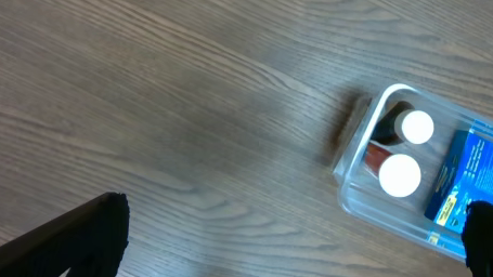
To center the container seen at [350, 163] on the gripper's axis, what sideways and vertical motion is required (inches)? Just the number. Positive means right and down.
(2.0, 5.2)
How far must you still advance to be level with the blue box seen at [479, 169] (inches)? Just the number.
9.7
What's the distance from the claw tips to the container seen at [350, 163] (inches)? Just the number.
9.3
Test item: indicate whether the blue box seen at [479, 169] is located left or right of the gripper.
right
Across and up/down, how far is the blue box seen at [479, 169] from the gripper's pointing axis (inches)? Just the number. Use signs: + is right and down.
(8.2, 7.2)
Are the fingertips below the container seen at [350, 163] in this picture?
yes
